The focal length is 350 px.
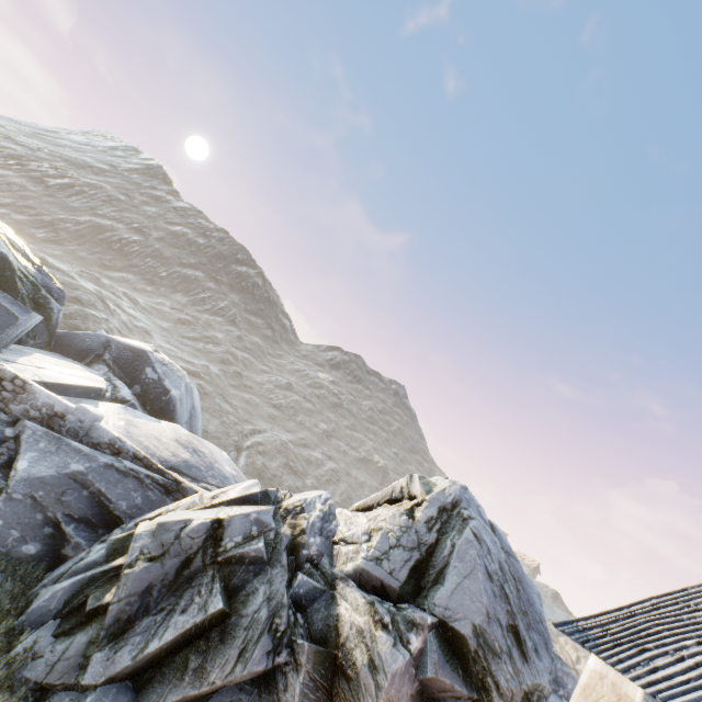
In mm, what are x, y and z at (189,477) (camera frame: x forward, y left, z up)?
(14961, 6896, -5400)

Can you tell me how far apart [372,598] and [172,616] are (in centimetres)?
378

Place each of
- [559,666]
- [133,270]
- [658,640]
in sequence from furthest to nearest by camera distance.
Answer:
[133,270] → [559,666] → [658,640]

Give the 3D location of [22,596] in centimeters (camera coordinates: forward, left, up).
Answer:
(746, 698, -521)

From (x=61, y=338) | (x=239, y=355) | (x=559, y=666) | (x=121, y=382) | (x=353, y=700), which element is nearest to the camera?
(x=353, y=700)

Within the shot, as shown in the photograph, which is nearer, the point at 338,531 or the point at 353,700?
the point at 353,700

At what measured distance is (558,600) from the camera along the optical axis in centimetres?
6975

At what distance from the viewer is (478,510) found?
1002 centimetres

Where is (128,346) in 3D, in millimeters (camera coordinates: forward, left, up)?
(20297, 12844, 285)

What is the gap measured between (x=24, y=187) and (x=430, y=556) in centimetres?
9434

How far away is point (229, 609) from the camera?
683 cm

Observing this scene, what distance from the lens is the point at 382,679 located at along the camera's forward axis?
5.80 meters

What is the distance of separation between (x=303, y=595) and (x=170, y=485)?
5918 millimetres

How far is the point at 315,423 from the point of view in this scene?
63.2 meters

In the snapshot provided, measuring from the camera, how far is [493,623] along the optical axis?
668 centimetres

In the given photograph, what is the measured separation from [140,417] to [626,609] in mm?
18366

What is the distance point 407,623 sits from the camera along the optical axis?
6.60 meters

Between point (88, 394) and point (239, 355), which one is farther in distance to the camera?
point (239, 355)

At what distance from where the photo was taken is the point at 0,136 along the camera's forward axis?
73625mm

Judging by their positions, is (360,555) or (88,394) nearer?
(360,555)

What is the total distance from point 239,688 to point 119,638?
2383 mm

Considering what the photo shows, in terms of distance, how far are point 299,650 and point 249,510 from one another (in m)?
2.98

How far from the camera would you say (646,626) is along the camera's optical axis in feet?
25.3
